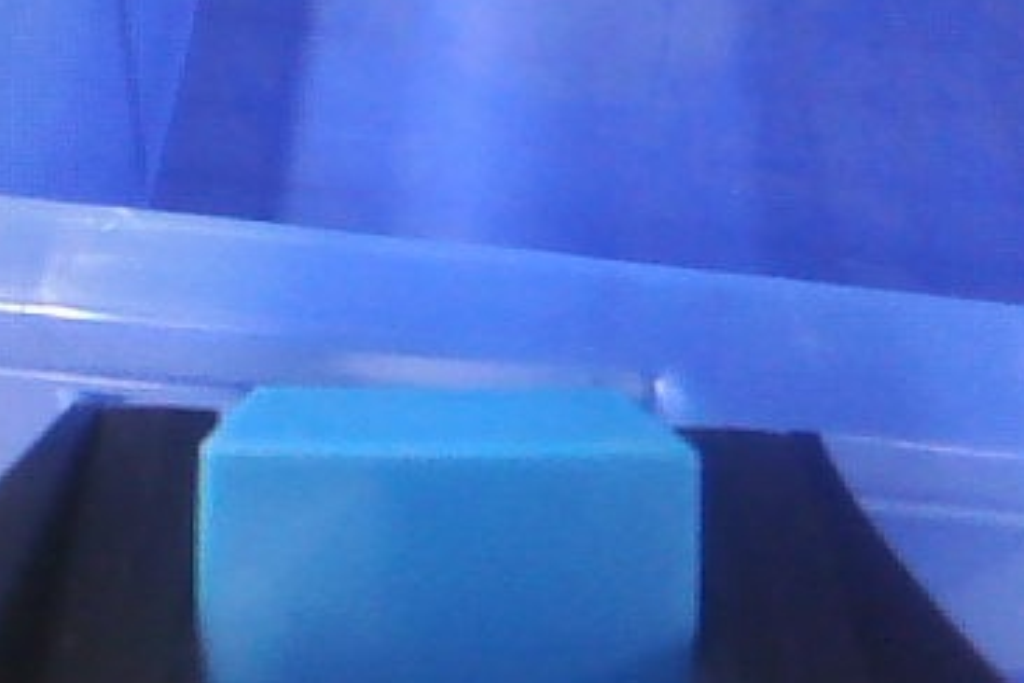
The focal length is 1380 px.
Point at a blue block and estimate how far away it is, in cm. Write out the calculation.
Location: (451, 575)
Opposite edges: (208, 666), (689, 666)
Apparent span = 689 - 208 = 481 px
Physical span ≈ 3.2 cm
Depth = focal length × physical span / apparent span = 1380 × 3.2 / 481 = 9.2 cm
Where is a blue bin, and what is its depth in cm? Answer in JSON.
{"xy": [737, 15], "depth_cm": 45.1}
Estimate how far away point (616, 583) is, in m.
0.093
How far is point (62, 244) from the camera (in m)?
0.174
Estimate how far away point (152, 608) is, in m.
0.093
